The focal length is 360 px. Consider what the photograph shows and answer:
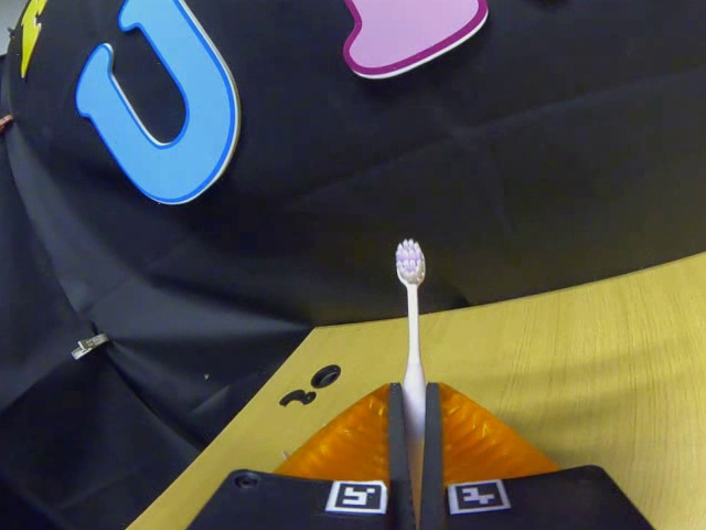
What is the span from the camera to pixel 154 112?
33.4 cm

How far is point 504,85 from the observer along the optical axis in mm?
216

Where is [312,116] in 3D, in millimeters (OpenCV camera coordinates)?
(-40, -149, 291)

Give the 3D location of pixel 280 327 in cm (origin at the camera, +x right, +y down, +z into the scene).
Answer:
(-12.7, 12.4, 60.2)

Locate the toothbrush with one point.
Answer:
(410, 322)

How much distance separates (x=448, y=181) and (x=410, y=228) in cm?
7.5

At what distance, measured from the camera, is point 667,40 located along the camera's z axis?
0.126 meters

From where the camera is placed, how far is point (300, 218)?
1.295ft

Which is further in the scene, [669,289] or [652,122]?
[669,289]

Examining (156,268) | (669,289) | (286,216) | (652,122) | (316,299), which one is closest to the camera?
(652,122)

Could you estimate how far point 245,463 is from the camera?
36.4 centimetres

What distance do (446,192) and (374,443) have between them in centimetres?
26.5

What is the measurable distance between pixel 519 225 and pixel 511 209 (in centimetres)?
2.4

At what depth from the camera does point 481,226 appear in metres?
0.328

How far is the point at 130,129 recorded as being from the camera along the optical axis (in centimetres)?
36.3

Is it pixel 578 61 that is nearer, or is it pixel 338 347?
pixel 578 61

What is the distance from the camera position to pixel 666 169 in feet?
0.670

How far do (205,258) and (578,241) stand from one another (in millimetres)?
505
